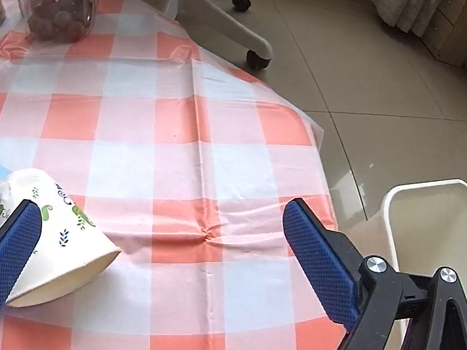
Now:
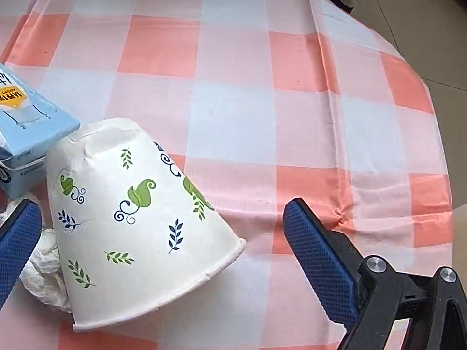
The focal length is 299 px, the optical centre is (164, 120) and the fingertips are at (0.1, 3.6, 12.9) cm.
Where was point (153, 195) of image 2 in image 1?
[51, 215]
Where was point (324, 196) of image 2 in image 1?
[192, 219]
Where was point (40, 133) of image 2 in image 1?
out of view
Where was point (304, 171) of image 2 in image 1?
[175, 202]
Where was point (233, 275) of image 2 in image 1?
[120, 278]
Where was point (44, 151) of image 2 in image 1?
out of view
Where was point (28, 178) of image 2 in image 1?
out of view
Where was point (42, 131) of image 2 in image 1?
out of view
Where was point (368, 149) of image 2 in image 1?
[235, 182]
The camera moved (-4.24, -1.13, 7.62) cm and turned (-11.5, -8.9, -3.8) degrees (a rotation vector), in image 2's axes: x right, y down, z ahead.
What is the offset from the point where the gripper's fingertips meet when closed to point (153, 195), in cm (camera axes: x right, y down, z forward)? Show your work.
In image 1: (51, 215)
Lens distortion: too large to triangulate
Estimated depth ≈ 11.7 cm
Right of the camera = (x - centre x) × depth / focal length = (153 - 164) × 11.7 / 299 = -0.4 cm
Down from the camera = (y - centre y) × depth / focal length = (195 - 120) × 11.7 / 299 = 2.9 cm
From the fingertips = (right, down, depth) - fingertips = (-0.4, 2.9, 11.7) - (0.1, 3.6, 12.9) = (-0.5, -0.7, -1.2) cm
Between the fingers? yes
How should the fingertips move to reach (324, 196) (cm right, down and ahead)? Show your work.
In image 1: (192, 219)
Lens distortion: too large to triangulate
Estimated depth ≈ 16.1 cm
Right of the camera ≈ 9.9 cm
Down from the camera ≈ 4.6 cm
From the fingertips = (right, down, depth) - fingertips = (9.9, 4.6, 16.1) - (0.1, 3.6, 12.9) = (9.8, 1.0, 3.2) cm
Between the fingers? no
